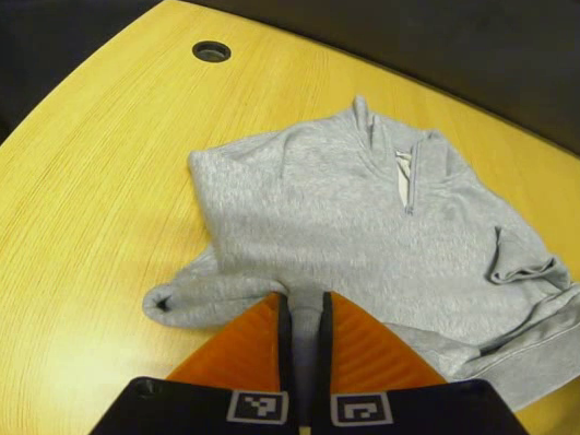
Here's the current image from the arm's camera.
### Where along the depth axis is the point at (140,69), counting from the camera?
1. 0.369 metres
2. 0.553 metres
1

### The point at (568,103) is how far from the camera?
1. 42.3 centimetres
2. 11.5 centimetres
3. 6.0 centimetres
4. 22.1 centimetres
1

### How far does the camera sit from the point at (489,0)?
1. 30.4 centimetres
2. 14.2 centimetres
1

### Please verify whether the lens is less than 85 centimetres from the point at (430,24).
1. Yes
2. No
1

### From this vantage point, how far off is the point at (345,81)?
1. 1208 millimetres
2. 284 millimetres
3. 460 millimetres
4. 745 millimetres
3

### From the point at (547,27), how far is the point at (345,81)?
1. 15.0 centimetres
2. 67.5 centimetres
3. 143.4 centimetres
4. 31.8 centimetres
4

